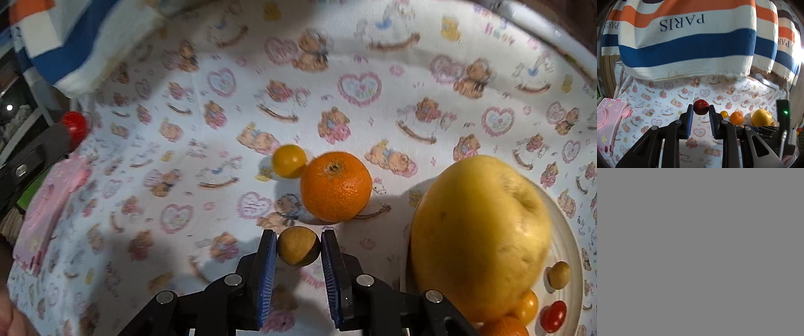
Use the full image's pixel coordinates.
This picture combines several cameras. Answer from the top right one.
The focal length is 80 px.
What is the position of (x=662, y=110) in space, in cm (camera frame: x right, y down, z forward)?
(-13.1, 8.6, 24.4)

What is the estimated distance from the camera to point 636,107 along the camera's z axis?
23.0cm

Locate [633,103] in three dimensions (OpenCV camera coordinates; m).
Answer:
(-0.282, 0.073, 0.241)

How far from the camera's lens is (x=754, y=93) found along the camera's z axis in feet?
0.93

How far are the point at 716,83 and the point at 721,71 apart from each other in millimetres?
90

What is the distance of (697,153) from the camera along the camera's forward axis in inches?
5.53

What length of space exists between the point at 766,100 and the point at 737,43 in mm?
357

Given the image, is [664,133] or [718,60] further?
[718,60]

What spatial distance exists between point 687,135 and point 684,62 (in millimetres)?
162

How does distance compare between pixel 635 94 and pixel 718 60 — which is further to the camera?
pixel 635 94

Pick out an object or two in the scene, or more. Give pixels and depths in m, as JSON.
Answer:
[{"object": "bear-print cloth", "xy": [669, 93], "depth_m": 0.278}]

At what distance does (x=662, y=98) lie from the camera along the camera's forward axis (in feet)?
0.92

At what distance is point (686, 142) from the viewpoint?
0.16m

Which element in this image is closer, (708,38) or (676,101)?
(708,38)

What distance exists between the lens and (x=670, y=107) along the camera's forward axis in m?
0.27

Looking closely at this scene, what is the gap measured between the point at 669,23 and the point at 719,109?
339 millimetres

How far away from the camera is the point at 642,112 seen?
8.39 inches

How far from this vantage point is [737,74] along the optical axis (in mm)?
154
